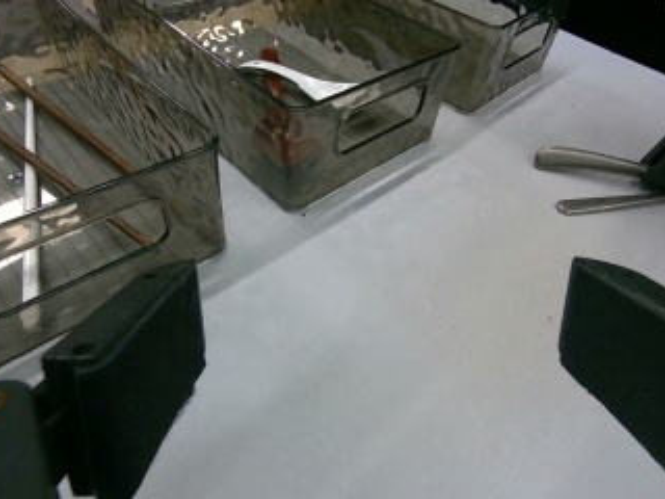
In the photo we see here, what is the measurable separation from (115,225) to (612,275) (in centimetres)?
25.9

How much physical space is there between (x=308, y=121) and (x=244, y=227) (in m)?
0.08

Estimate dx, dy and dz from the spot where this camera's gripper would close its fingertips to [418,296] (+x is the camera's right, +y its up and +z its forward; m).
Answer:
(0.036, -0.019, 0.144)

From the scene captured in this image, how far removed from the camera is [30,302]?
0.647ft

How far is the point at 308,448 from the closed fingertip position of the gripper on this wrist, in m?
0.12

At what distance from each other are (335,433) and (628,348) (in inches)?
5.95

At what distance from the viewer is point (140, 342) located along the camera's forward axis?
0.07 m

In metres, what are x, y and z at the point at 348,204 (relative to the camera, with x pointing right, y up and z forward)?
(0.011, 0.030, 0.303)

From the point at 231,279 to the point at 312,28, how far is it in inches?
10.98

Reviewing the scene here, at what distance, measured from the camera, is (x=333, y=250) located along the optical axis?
27.5 centimetres

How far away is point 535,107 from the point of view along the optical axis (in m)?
0.41

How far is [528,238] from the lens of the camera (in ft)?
0.97

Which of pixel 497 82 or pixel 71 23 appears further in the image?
pixel 497 82

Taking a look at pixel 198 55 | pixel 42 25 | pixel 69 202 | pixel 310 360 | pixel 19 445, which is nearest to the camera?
pixel 19 445

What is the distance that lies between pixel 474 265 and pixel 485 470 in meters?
0.12

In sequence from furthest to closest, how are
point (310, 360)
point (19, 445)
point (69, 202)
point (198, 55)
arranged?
point (198, 55), point (310, 360), point (69, 202), point (19, 445)

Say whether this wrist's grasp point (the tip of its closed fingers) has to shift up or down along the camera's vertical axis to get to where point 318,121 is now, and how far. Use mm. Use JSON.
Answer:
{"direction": "up", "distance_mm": 79}

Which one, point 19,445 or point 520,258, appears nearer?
point 19,445

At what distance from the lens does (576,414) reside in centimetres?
21.7

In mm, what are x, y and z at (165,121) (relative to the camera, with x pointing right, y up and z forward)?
(-93, 71, 253)

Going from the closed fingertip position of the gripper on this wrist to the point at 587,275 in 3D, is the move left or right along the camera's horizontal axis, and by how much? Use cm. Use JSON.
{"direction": "right", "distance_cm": 3.6}

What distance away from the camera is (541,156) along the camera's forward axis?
346mm

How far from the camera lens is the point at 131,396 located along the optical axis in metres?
0.07

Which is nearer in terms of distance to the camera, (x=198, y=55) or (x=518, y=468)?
(x=518, y=468)

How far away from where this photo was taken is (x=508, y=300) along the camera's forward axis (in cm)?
26.1

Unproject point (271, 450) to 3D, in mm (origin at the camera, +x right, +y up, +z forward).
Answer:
(-27, -87, 197)

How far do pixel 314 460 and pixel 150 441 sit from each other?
0.13 metres
